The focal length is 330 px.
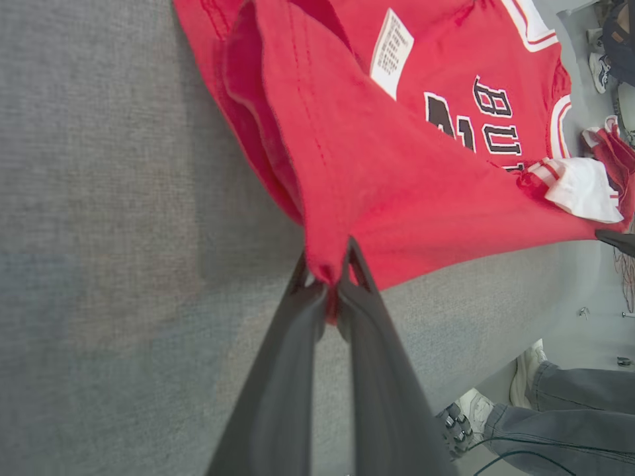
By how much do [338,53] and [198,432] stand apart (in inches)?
6.67

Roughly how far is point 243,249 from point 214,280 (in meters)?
0.018

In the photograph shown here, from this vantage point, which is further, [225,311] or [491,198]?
[491,198]

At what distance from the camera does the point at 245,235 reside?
142 mm

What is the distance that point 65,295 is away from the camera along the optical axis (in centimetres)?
10.6

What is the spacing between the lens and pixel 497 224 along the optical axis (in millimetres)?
229

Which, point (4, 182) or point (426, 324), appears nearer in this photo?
point (4, 182)

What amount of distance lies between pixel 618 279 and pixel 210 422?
2838 mm

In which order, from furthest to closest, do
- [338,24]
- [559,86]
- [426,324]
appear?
[559,86] > [426,324] > [338,24]

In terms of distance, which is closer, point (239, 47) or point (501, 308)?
point (239, 47)

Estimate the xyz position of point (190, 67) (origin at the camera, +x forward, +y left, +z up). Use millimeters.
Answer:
(127, 51, 69)

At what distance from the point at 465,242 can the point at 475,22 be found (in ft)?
0.664

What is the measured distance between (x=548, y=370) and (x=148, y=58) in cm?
122.6

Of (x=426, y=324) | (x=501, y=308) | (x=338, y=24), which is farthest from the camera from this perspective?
(x=501, y=308)

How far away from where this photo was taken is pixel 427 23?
22.0 centimetres

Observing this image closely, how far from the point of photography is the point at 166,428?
12.9 centimetres

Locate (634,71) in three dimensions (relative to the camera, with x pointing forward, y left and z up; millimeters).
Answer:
(1754, -1900, 998)

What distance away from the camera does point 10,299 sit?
0.098 meters

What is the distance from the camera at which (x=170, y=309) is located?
0.126 metres

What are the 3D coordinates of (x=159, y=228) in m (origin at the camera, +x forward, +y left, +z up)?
(0.122, 0.060, 0.004)

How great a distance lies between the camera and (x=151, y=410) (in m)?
0.124

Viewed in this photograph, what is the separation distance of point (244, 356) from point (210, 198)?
0.072 m

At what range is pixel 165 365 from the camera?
0.126 m
